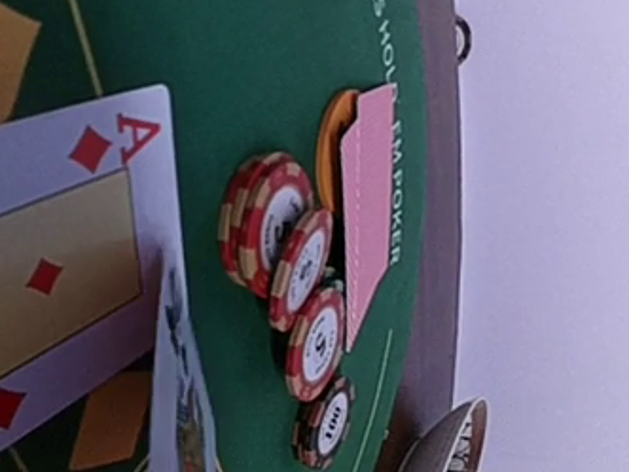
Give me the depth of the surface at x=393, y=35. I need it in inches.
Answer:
11.0 in.
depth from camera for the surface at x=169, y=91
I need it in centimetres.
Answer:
14.6 cm.
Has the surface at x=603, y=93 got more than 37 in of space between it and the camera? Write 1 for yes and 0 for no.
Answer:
0
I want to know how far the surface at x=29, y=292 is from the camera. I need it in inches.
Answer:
4.5 in.
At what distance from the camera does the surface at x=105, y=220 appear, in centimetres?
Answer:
13.3 cm.
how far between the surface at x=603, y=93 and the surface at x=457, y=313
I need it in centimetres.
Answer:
20.5 cm.
